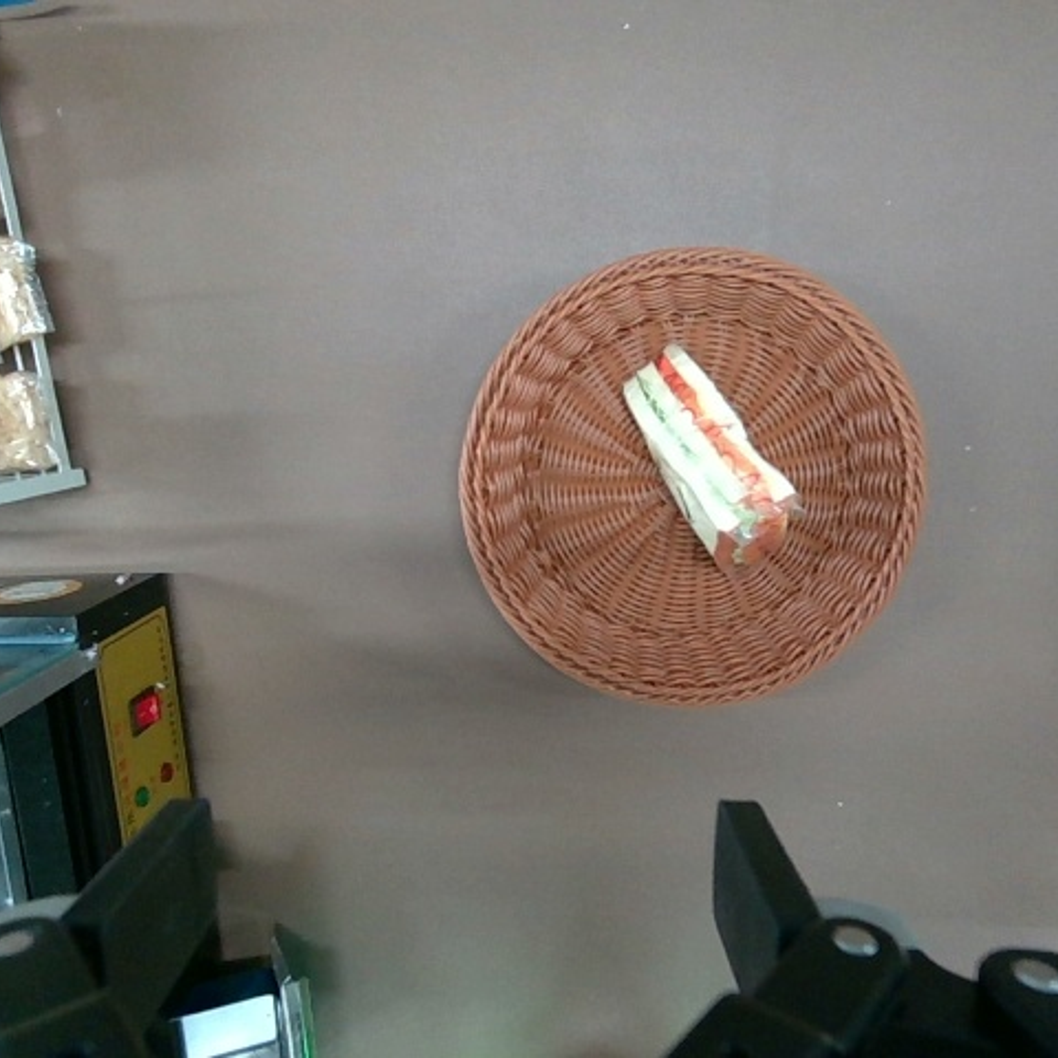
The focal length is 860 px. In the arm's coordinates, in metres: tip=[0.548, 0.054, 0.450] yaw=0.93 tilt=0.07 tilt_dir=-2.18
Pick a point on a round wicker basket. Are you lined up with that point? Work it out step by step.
Round wicker basket: at (549, 508)
Where the gripper would land: (557, 509)
Error right in the picture ≈ -0.005 m
Error up in the picture ≈ 0.001 m
Picture right, in the arm's axes = (cos(yaw), sin(yaw)) = (cos(0.93), sin(0.93)) = (0.598, 0.802)
Picture up, in the arm's axes = (-sin(yaw), cos(yaw)) = (-0.802, 0.598)
Move = error right × picture right + error up × picture up = -0.005 × (0.598, 0.802) + 0.001 × (-0.802, 0.598) = (-0.004, -0.003) m
New position = tip + move = (0.548, 0.054) + (-0.004, -0.003) = (0.544, 0.051) m
Length of the move = √((-0.004)² + (-0.003)²) = 0.005 m
Lined up (within 0.02 m)? 0.005 < 0.02, so yes
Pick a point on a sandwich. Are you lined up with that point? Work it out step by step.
Sandwich: at (708, 455)
Where the gripper would land: (557, 509)
Error right in the picture ≈ 0.092 m
Error up in the picture ≈ 0.044 m
Picture right, in the arm's axes = (cos(yaw), sin(yaw)) = (cos(0.93), sin(0.93)) = (0.598, 0.802)
Picture up, in the arm's axes = (-sin(yaw), cos(yaw)) = (-0.802, 0.598)
Move = error right × picture right + error up × picture up = 0.092 × (0.598, 0.802) + 0.044 × (-0.802, 0.598) = (0.020, 0.100) m
New position = tip + move = (0.548, 0.054) + (0.020, 0.100) = (0.568, 0.154) m
Length of the move = √(0.020² + 0.100²) = 0.102 m
Lined up (within 0.02 m)? 0.102 ≥ 0.02, so no
